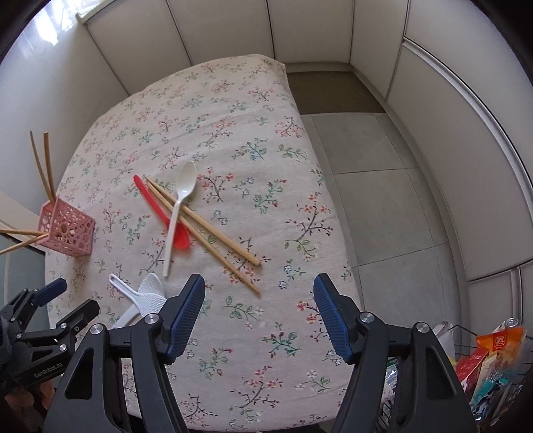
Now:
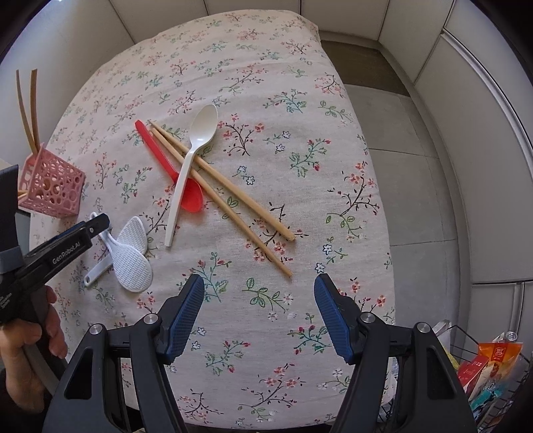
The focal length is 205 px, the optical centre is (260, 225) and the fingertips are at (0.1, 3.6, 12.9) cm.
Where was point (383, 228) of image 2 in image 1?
[338, 246]
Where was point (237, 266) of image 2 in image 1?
[217, 288]
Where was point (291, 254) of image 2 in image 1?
[258, 276]
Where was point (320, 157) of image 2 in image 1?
[278, 195]
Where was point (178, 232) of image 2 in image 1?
[172, 265]
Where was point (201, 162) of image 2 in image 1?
[186, 210]
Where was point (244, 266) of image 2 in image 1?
[223, 288]
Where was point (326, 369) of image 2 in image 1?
[300, 370]
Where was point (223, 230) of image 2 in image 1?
[206, 261]
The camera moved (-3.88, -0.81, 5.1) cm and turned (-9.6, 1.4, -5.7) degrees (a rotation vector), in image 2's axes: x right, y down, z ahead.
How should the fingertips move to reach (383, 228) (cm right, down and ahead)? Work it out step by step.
In image 1: (338, 246)
Lens distortion: too large to triangulate
Depth ≈ 17.7 cm
Right of the camera ≈ 12.3 cm
Down from the camera ≈ 0.3 cm
Offset = (right, down, depth) - fingertips = (12.3, 0.3, 17.7) - (0.1, 3.6, 12.9) = (12.2, -3.3, 4.8) cm
Is that point where the fingertips would close? no
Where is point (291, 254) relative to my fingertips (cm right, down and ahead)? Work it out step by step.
In image 1: (258, 276)
Lens distortion: small
With the camera's turn undone = (258, 276) rotated by (9.6, -1.4, 5.7) degrees = (250, 240)
Shift in x = 250 - 291 = -41 px
Pixels from centre = 250 - 260 = -10 px
Depth = (focal length × move right - pixels from centre × move ahead) / shift = (205 × (-3.88) - (-10) × 5.1) / (-41) = (-795.4 - (-51)) / (-41) = -744.4 / (-41) = 18.2 cm
Right of the camera ≈ 2.8 cm
Down from the camera ≈ 2.7 cm
Offset = (right, down, depth) - fingertips = (2.8, 2.7, 18.2) - (0.1, 3.6, 12.9) = (2.7, -0.9, 5.3) cm
Is that point where the fingertips would close? no
